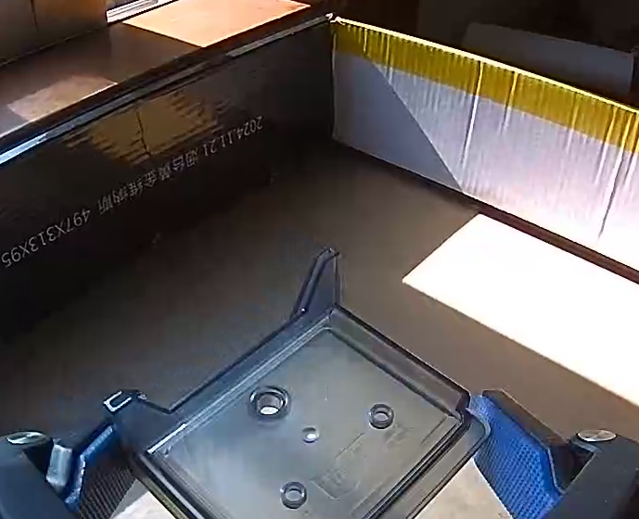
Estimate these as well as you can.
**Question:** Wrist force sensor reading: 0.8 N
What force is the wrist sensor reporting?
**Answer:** The wrist sensor is reporting 0.8 N.

**Question:** If you measured from the camera, would the dark plastic tray located at [313, 459] or point [0, 343] be closer? Answer in JSON.
**Answer:** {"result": "dark plastic tray located at [313, 459]"}

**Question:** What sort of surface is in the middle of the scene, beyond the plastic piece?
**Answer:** A flat, dark surface with patches of sunlight

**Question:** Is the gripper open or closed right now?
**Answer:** The gripper is open, with its two fingers apart on either side of the clear plastic piece.

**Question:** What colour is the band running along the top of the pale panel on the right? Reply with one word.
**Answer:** Yellow

